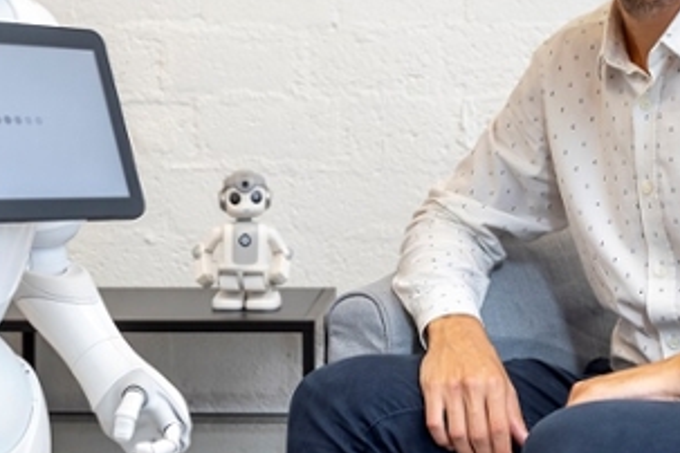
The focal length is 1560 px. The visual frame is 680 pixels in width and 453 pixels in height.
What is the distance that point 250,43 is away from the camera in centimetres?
284

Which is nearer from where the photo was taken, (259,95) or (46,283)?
(46,283)

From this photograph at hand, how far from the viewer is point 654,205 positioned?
2.04 meters

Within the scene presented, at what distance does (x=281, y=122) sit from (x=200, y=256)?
0.39m

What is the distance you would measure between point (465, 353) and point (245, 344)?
0.99 m

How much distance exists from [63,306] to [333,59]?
126 cm

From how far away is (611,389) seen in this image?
1.84m

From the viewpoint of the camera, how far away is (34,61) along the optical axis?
1515 millimetres

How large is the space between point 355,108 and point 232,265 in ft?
1.56

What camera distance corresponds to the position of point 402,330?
2169mm

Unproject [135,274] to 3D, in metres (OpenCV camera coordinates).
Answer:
(-0.38, 0.09, 2.92)

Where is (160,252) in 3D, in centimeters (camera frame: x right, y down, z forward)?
(-33, 5, 292)

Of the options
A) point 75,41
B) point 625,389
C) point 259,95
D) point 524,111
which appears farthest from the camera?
point 259,95

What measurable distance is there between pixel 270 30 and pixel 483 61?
39 cm

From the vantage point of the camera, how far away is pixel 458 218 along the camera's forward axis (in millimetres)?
2252

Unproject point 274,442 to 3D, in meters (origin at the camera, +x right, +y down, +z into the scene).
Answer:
(-0.11, 0.37, 2.70)

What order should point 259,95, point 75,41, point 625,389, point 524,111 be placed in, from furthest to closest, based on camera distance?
point 259,95
point 524,111
point 625,389
point 75,41

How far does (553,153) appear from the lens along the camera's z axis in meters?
2.19

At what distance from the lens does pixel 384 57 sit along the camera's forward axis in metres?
2.83

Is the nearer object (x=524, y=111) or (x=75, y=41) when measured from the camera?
(x=75, y=41)

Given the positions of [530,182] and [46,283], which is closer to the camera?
[46,283]

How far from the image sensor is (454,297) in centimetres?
210

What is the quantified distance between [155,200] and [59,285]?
4.01 ft
